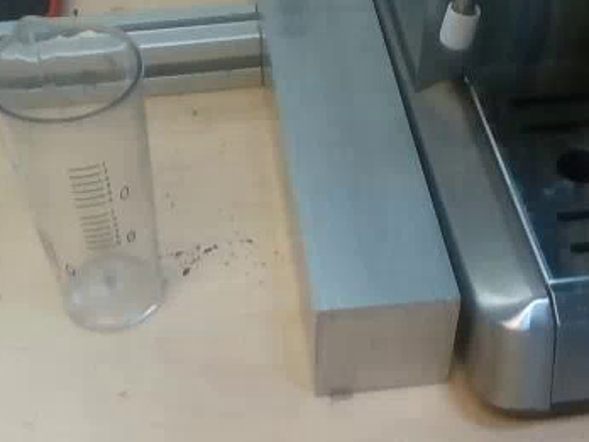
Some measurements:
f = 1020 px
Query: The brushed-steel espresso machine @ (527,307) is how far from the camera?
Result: 13.4 in.
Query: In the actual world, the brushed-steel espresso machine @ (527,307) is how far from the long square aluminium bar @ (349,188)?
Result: Roughly 3.2 in in a straight line.
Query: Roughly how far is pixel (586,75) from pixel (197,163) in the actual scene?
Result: Somewhere around 6.8 in.
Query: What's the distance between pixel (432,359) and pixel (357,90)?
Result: I get 4.7 in.
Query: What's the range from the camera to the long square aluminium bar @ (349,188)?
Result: I'd estimate 15.1 in.
